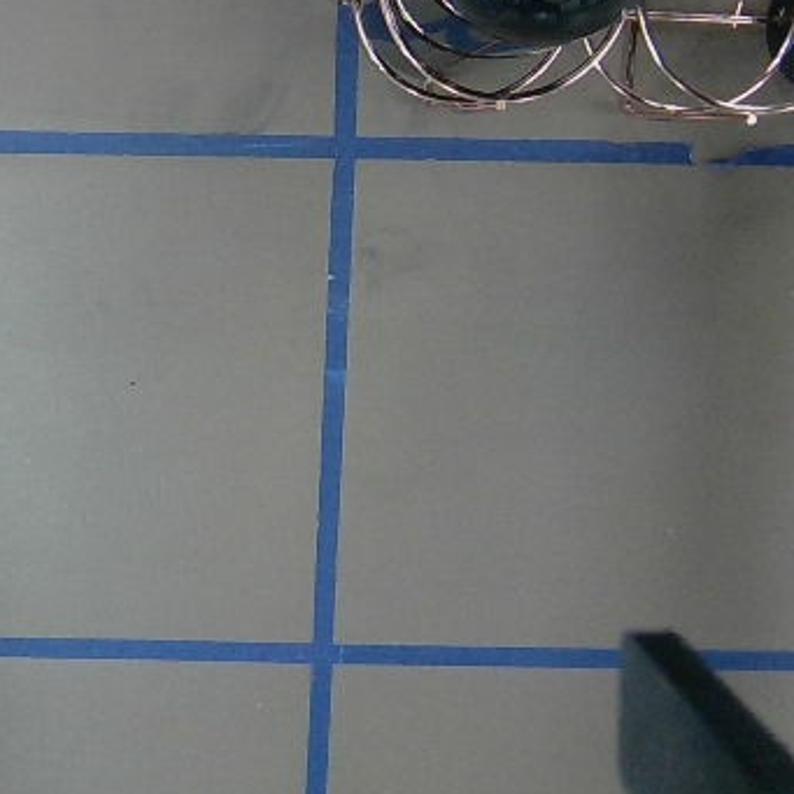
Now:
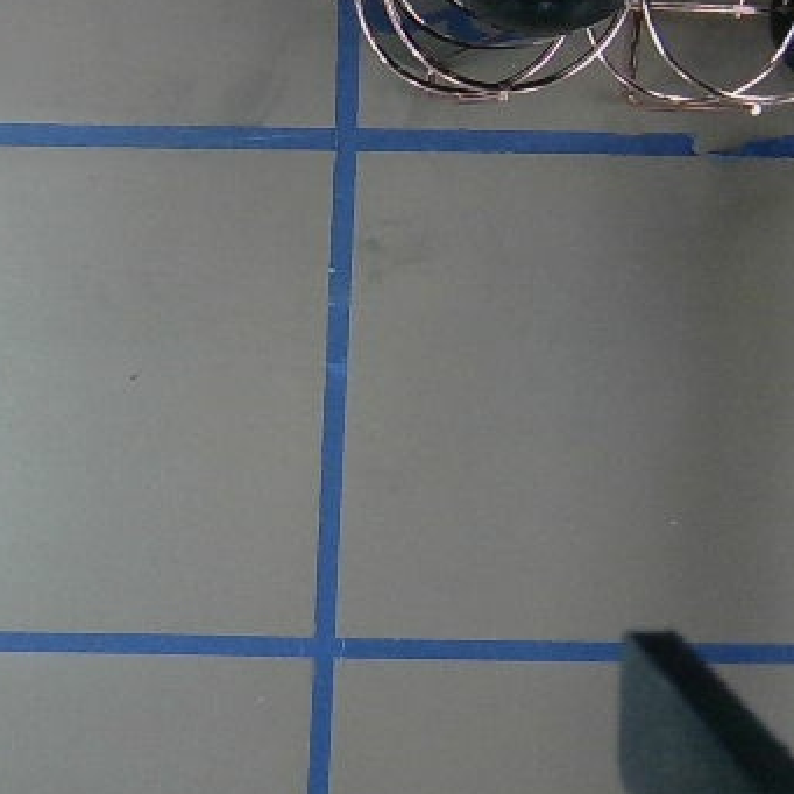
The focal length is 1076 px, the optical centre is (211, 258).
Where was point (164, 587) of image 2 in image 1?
[162, 593]
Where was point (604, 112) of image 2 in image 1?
[601, 122]
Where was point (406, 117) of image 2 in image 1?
[404, 126]
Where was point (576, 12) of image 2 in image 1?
[573, 23]
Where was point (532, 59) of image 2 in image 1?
[529, 68]
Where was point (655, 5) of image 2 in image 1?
[651, 15]
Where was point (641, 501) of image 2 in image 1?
[638, 508]
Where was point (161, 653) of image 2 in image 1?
[160, 658]
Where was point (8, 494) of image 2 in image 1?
[7, 500]
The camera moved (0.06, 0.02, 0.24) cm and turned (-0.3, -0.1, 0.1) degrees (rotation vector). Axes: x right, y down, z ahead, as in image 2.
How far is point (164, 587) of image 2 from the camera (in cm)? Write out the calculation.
Match in image 1: (162, 593)
Lens distortion: small
Corrected for the turn = (162, 593) rotated by (0.3, 0.1, -0.1) degrees = (165, 587)
Shift in x = 165 - 164 = 1 px, too small to triangulate
Depth ~ 50.4 cm
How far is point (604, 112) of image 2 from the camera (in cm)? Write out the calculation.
Match in image 1: (601, 122)
Lens distortion: small
Corrected for the turn = (601, 122) rotated by (0.3, 0.1, -0.1) degrees = (603, 116)
Shift in y = 116 - 112 = 4 px, too small to triangulate
Depth ~ 47.1 cm
